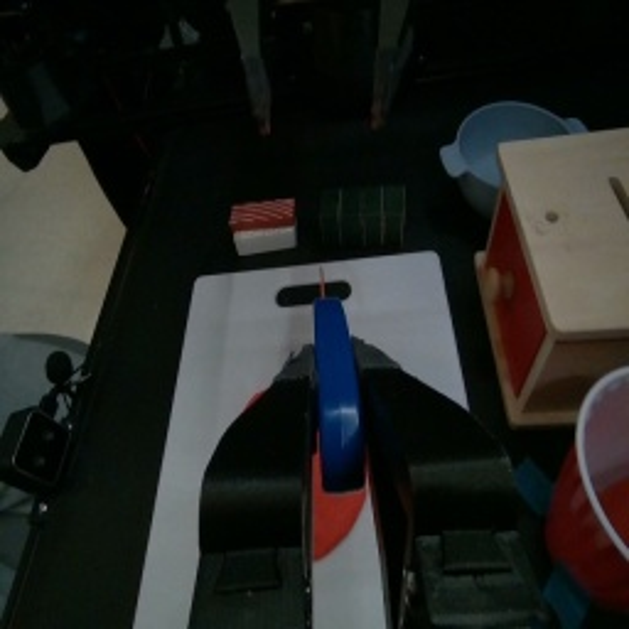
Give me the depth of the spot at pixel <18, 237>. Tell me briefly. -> The spot at pixel <18, 237> sits 166.7 centimeters from the camera.
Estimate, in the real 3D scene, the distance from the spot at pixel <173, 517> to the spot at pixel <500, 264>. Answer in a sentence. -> distance from the spot at pixel <173, 517> to the spot at pixel <500, 264> is roughly 34.0 centimeters
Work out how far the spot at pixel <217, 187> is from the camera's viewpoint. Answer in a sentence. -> The scene depth at the spot at pixel <217, 187> is 54.3 centimeters.
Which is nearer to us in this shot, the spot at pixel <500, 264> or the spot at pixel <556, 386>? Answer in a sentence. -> Of the spot at pixel <500, 264> and the spot at pixel <556, 386>, the one in front from the camera's view is the spot at pixel <556, 386>.
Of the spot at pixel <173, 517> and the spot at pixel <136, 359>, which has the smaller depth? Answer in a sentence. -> Of the two, the spot at pixel <173, 517> and the spot at pixel <136, 359>, the one nearest the camera is the spot at pixel <173, 517>.
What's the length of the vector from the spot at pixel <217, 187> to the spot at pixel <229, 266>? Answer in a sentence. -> The actual distance between the spot at pixel <217, 187> and the spot at pixel <229, 266> is close to 12.4 centimeters.
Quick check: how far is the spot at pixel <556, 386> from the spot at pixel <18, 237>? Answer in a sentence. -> The straight-line distance between the spot at pixel <556, 386> and the spot at pixel <18, 237> is 204.3 centimeters.
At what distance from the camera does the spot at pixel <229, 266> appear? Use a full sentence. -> The distance between the camera and the spot at pixel <229, 266> comes out to 46.6 centimeters.
